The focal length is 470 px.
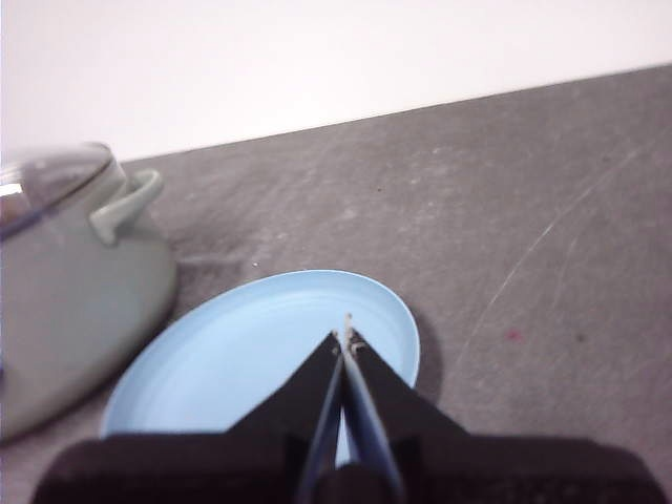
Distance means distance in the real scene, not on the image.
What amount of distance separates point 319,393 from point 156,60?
2.843 ft

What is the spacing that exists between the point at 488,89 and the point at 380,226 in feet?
1.25

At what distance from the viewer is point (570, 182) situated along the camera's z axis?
0.43m

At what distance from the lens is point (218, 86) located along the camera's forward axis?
81.8 cm

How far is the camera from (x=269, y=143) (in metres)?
0.80

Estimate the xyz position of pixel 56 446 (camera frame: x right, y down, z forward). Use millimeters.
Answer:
(-192, 131, 316)

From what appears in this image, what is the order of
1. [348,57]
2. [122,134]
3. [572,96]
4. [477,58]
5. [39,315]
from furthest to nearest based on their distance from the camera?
[122,134], [348,57], [477,58], [572,96], [39,315]

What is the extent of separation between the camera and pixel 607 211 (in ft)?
1.25

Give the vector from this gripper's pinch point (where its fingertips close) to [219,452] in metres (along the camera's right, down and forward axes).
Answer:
(-0.014, -0.003, -0.079)

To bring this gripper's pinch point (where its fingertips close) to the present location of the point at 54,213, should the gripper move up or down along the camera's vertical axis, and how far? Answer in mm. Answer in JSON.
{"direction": "up", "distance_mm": 49}

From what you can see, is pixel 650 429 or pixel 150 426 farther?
pixel 150 426

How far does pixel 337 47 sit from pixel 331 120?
11.6cm

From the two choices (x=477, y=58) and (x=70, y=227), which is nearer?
(x=70, y=227)

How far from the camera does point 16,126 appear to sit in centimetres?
96.7

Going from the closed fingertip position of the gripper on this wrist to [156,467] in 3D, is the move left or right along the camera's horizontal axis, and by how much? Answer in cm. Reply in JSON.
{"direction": "left", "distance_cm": 2.0}

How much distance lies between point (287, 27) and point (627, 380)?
0.68 m

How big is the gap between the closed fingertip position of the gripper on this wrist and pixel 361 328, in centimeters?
20.0

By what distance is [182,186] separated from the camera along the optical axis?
72.0 cm

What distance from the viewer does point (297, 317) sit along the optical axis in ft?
1.18

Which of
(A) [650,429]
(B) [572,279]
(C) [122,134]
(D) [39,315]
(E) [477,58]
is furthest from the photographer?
(C) [122,134]

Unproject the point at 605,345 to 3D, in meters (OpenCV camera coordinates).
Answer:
(0.149, 0.055, 0.271)

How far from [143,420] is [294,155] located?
18.90 inches

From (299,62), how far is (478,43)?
0.28 metres

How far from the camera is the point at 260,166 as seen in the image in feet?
2.31

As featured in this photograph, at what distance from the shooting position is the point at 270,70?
2.559ft

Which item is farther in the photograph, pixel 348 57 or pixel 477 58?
pixel 348 57

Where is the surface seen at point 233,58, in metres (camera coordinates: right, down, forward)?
(-0.182, -0.317, 0.783)
